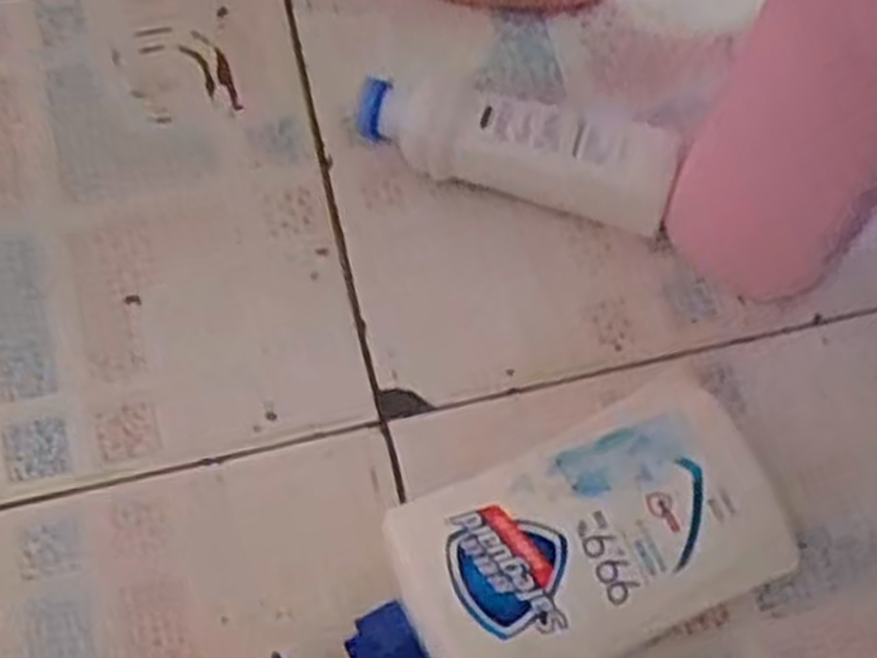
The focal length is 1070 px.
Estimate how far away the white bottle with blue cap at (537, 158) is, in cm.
47.6
